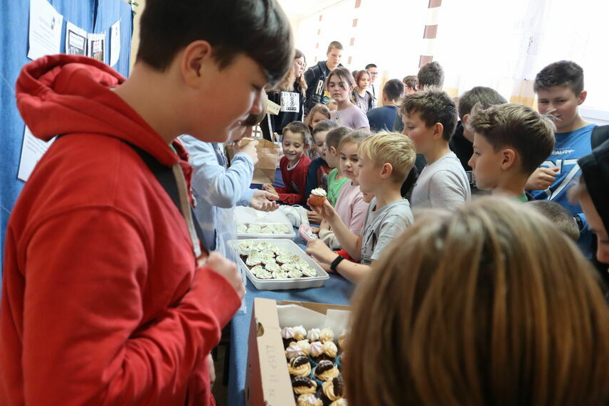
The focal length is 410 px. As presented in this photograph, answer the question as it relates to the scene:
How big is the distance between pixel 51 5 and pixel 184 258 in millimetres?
1382

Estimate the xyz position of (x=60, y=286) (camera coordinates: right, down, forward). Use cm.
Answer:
(-32, 11, 54)

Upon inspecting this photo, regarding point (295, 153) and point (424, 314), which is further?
point (295, 153)

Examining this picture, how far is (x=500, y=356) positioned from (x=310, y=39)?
50.4 feet

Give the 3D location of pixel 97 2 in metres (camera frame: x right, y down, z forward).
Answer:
(-1.12, -1.08, 2.24)

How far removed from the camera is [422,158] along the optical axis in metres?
2.86

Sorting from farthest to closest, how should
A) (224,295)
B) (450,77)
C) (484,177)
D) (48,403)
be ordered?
1. (450,77)
2. (484,177)
3. (224,295)
4. (48,403)

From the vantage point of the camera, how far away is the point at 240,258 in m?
2.09

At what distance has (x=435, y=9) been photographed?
16.6 ft

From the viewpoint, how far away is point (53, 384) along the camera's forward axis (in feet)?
1.79

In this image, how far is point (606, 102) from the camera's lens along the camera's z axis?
10.5 ft

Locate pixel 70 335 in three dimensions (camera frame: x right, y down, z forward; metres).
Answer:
(-0.31, 0.17, 0.54)

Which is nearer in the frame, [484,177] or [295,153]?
[484,177]

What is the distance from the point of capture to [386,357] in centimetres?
49

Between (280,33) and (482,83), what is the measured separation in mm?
3945

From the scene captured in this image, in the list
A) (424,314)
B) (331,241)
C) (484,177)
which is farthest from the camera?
(331,241)

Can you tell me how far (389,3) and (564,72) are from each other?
5.35 m

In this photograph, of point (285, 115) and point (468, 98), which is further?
point (285, 115)

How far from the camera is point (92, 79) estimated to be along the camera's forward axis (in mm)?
702

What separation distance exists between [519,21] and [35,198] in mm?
4049

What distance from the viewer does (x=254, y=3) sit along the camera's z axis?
28.1 inches

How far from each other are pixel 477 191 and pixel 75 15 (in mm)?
2412

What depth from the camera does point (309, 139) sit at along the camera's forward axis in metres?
4.04
